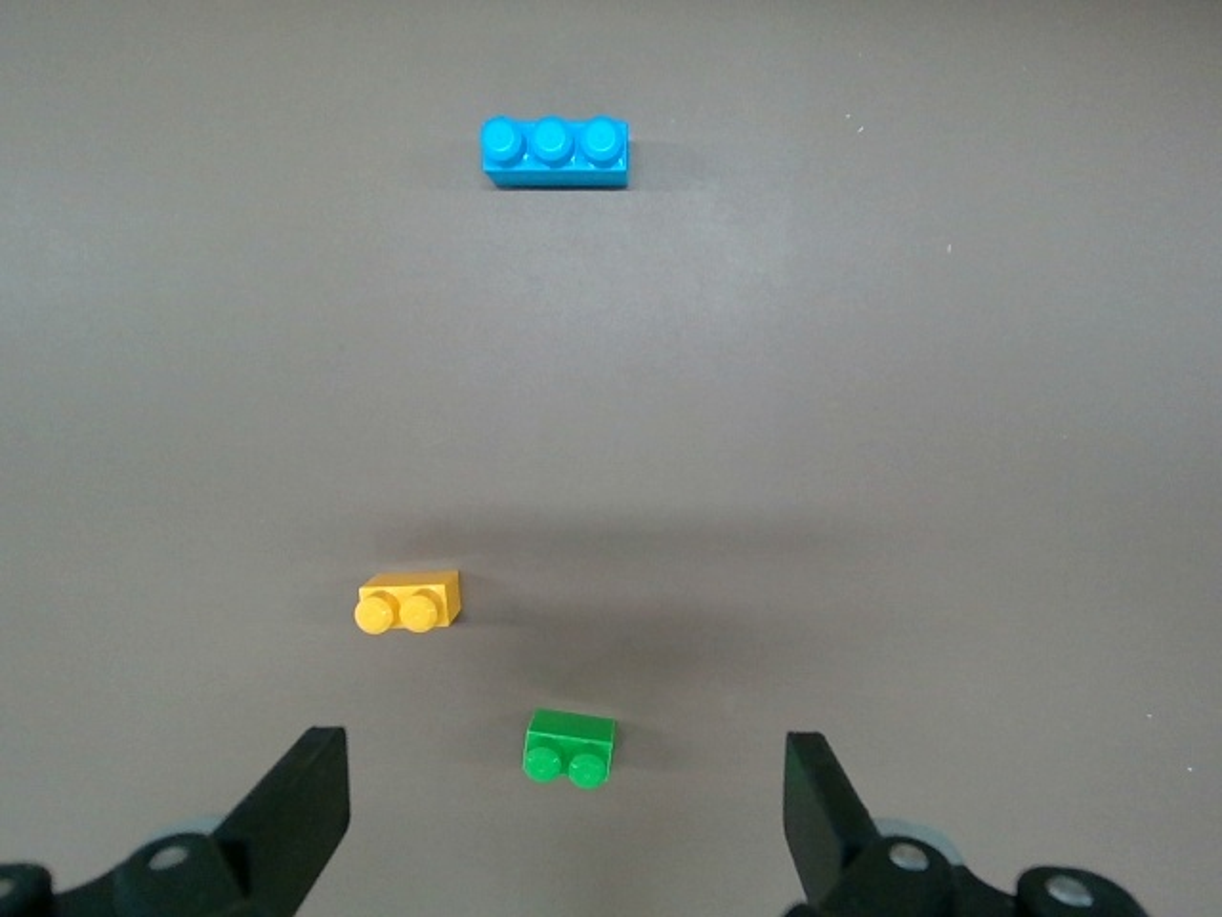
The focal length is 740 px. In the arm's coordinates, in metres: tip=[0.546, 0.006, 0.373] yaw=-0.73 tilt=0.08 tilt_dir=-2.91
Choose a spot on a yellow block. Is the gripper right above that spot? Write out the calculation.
Yellow block: at (411, 602)
Going straight down, the gripper lands at: (627, 470)
Offset right in the image ≈ -0.147 m
Offset up in the image ≈ -0.079 m
Image right, in the arm's axes = (cos(yaw), sin(yaw)) = (cos(-0.73), sin(-0.73)) = (0.745, -0.667)
Image up, in the arm's axes = (-sin(yaw), cos(yaw)) = (0.667, 0.745)
Move = offset right · image right + offset up · image up = -0.147 · (0.745, -0.667) + (-0.079) · (0.667, 0.745) = (-0.162, 0.039) m
Target = tip + move = (0.546, 0.006) + (-0.162, 0.039) = (0.384, 0.045) m
Distance to move = √((-0.162)² + 0.039²) = 0.167 m
Lined up (within 0.02 m)? 0.167 ≥ 0.02, so no
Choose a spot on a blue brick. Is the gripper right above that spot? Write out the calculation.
Blue brick: at (554, 151)
Going straight down, the gripper lands at: (627, 470)
Offset right in the image ≈ -0.041 m
Offset up in the image ≈ 0.211 m
Image right, in the arm's axes = (cos(yaw), sin(yaw)) = (cos(-0.73), sin(-0.73)) = (0.745, -0.667)
Image up, in the arm's axes = (-sin(yaw), cos(yaw)) = (0.667, 0.745)
Move = offset right · image right + offset up · image up = -0.041 · (0.745, -0.667) + 0.211 · (0.667, 0.745) = (0.110, 0.185) m
Target = tip + move = (0.546, 0.006) + (0.110, 0.185) = (0.656, 0.191) m
Distance to move = √(0.110² + 0.185²) = 0.215 m
Lined up (within 0.02 m)? 0.215 ≥ 0.02, so no
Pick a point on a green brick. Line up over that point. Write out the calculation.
Green brick: at (571, 747)
Going straight down, the gripper lands at: (627, 470)
Offset right in the image ≈ -0.042 m
Offset up in the image ≈ -0.192 m
Image right, in the arm's axes = (cos(yaw), sin(yaw)) = (cos(-0.73), sin(-0.73)) = (0.745, -0.667)
Image up, in the arm's axes = (-sin(yaw), cos(yaw)) = (0.667, 0.745)
Move = offset right · image right + offset up · image up = -0.042 · (0.745, -0.667) + (-0.192) · (0.667, 0.745) = (-0.159, -0.115) m
Target = tip + move = (0.546, 0.006) + (-0.159, -0.115) = (0.387, -0.109) m
Distance to move = √((-0.159)² + (-0.115)²) = 0.196 m
Lined up before the move (within 0.02 m)? 0.196 ≥ 0.02, so no
